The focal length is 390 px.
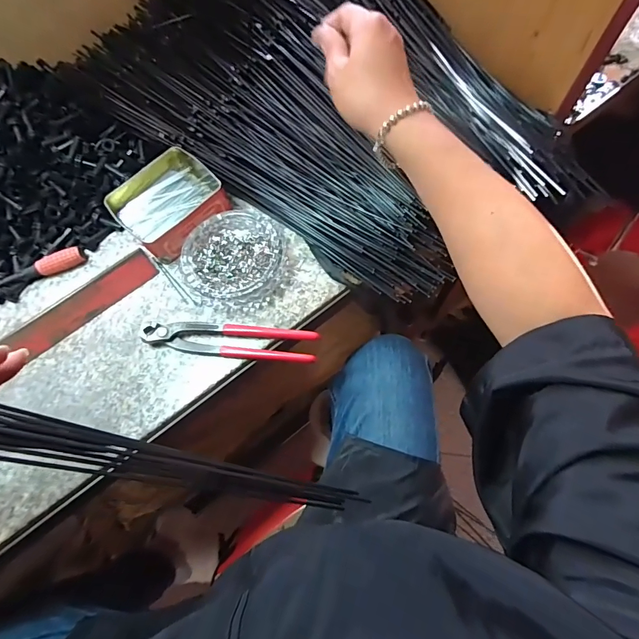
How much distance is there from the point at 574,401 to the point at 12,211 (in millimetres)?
663

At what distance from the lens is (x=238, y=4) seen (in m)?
0.55

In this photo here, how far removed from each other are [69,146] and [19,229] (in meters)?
0.13

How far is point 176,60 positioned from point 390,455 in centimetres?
61.3

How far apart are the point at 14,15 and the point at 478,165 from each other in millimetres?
682

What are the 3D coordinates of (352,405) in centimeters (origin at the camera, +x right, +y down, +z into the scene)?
(4.4, 11.3, 52.1)

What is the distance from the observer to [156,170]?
522mm

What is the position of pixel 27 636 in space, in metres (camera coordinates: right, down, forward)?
(-0.342, 0.371, 0.459)

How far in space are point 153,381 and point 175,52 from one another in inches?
18.44

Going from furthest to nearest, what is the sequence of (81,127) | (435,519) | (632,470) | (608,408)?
(81,127) > (435,519) > (608,408) > (632,470)

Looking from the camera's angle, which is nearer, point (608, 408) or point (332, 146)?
point (608, 408)

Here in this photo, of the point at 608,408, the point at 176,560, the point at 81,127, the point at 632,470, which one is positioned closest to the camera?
the point at 632,470

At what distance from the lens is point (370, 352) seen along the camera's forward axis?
52.9 centimetres

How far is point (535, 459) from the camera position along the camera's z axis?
22.8 cm

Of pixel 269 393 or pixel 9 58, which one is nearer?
pixel 9 58

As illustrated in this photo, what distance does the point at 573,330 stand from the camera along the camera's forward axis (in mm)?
246

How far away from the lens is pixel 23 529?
396 millimetres

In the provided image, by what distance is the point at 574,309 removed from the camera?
254mm

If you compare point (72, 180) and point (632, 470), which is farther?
point (72, 180)

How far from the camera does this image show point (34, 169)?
20.70 inches

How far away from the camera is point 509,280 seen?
0.26 metres

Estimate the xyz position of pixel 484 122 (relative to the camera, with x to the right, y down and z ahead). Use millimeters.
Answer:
(199, -237, 473)

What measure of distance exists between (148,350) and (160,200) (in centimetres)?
20.3
